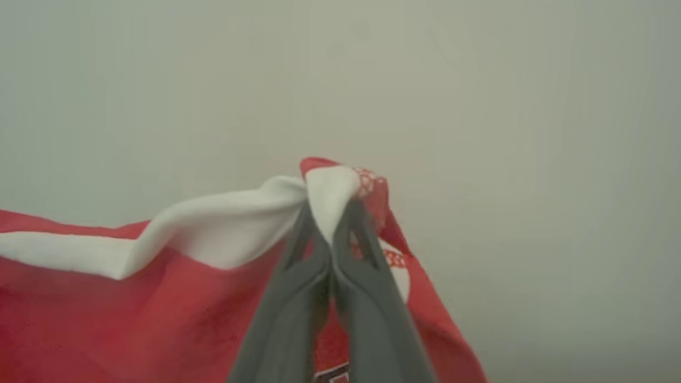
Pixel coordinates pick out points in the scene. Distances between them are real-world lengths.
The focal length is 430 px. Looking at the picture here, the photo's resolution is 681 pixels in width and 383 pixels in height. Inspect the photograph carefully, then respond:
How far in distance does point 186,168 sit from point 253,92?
0.14 meters

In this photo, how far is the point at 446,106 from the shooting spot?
434 mm

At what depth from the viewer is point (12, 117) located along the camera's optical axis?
1.882ft

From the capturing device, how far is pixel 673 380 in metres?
0.46

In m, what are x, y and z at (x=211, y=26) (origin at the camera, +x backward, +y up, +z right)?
(-0.465, 0.179, -0.139)

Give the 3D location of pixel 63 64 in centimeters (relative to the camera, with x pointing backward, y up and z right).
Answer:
(-53.0, 15.7, -34.1)

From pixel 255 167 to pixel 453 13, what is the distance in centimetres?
27.4

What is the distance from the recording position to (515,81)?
0.41 meters

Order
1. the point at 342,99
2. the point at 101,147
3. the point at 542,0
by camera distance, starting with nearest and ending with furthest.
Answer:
the point at 542,0 < the point at 342,99 < the point at 101,147

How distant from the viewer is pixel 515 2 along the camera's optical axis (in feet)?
1.25

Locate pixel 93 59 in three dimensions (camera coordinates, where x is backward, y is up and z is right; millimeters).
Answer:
(-518, 159, -296)

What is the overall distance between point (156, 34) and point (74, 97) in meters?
0.15

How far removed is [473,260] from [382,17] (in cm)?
28.0

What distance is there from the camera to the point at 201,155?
0.53 metres

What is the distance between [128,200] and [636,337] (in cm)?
64.2

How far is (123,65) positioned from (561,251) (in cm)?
54.2

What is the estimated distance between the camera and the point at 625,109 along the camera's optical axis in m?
0.39

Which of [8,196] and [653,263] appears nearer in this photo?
[653,263]

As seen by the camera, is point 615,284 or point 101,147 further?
point 101,147

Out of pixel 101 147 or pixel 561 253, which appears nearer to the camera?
pixel 561 253

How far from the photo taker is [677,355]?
1.492 feet

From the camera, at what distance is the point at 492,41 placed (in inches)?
15.71

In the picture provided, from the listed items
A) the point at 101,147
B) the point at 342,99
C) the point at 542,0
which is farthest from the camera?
the point at 101,147
